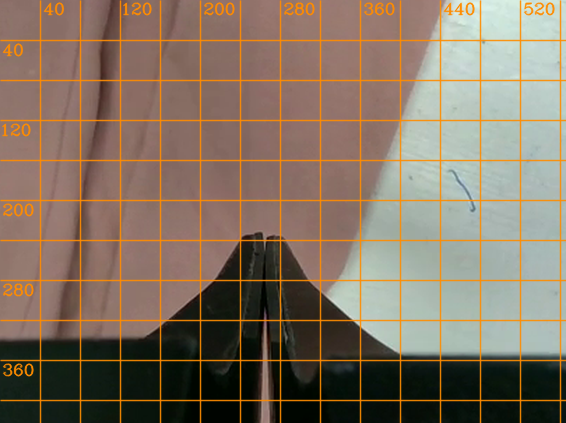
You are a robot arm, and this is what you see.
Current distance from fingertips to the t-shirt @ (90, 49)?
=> 13.7 cm
